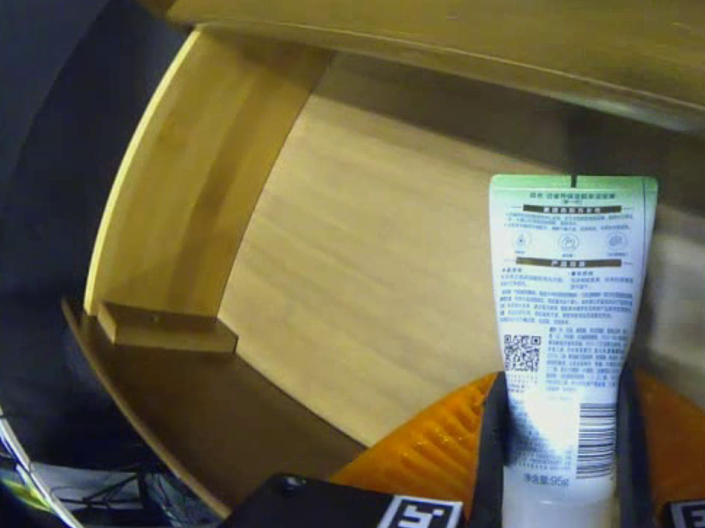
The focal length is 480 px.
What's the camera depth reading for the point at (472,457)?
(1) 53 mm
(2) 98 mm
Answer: 2
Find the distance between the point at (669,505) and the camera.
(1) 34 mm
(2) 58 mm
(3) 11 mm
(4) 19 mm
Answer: 2
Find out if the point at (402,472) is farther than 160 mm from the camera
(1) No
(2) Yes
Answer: 1
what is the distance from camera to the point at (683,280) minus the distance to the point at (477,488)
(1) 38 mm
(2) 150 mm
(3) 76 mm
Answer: 3
